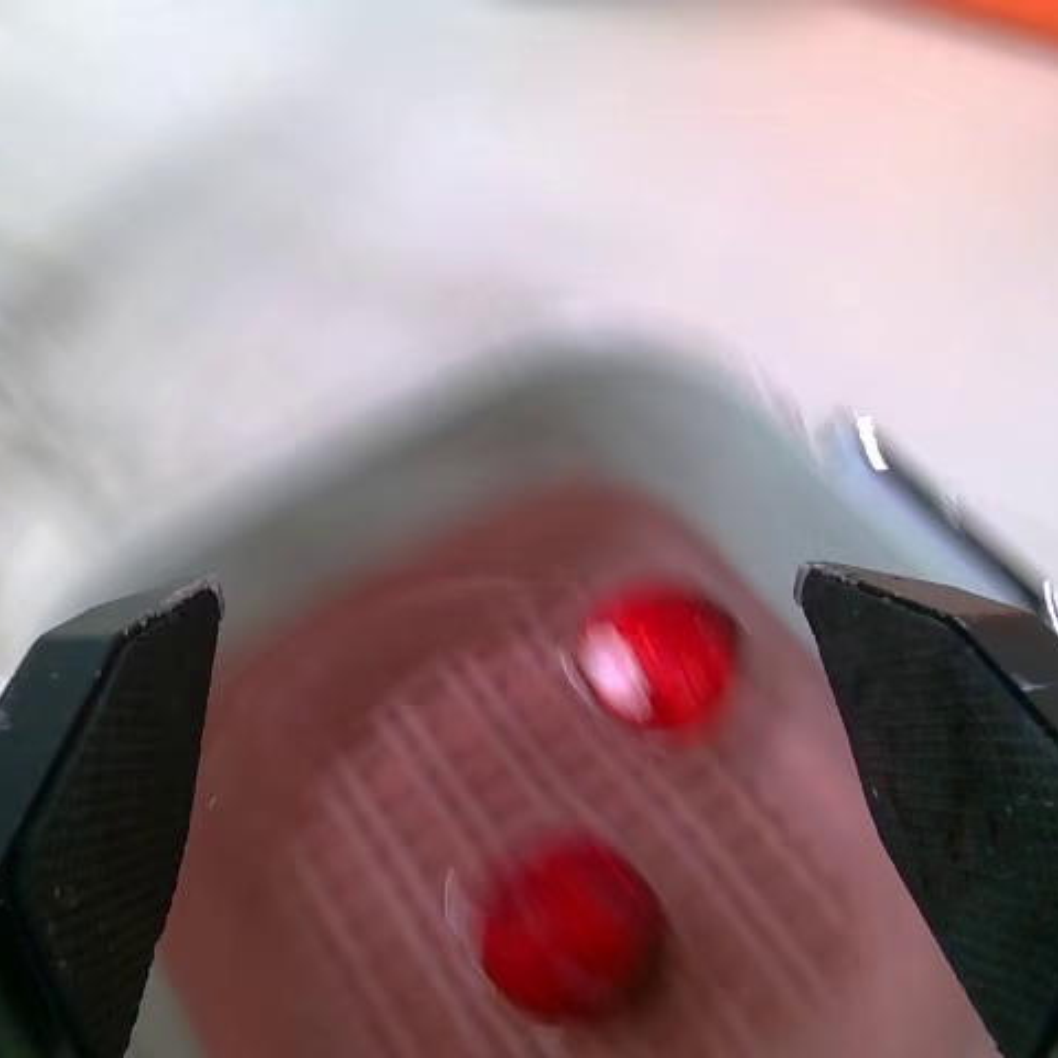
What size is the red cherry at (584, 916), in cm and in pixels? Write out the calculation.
Physical size ~ 3.3 cm
Opposite edges: (505, 996), (633, 869)
Size in the image = sqrt((633 - 505)**2 + (996 - 869)**2) = 180 px
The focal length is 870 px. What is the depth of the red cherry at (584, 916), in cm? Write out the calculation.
Distance from the camera = focal length * physical size / size in the image = 870 * 3.3 / 180 = 15.9 cm
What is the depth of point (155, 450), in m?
0.237
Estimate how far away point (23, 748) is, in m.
0.062
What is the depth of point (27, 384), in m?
0.248
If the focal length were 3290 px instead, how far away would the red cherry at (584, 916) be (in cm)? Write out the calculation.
Distance from the camera = focal length * physical size / size in the image = 3290 * 3.3 / 180 = 60.3 cm
